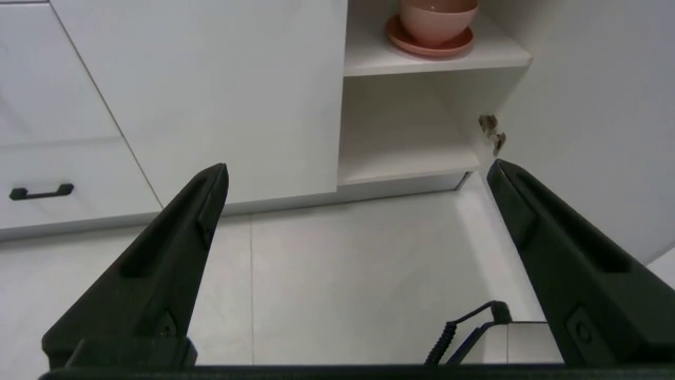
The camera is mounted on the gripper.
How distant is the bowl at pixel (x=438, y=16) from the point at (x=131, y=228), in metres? Approximately 0.825 m.
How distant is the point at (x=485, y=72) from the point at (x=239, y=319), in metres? Approximately 0.778 m.
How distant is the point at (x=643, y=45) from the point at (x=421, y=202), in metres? Approximately 0.551 m.
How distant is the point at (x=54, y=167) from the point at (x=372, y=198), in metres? Approximately 0.692 m.
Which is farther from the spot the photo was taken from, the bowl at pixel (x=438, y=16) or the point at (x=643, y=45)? The bowl at pixel (x=438, y=16) is the more distant one.
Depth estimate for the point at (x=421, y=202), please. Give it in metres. Estimated at 0.948 m.
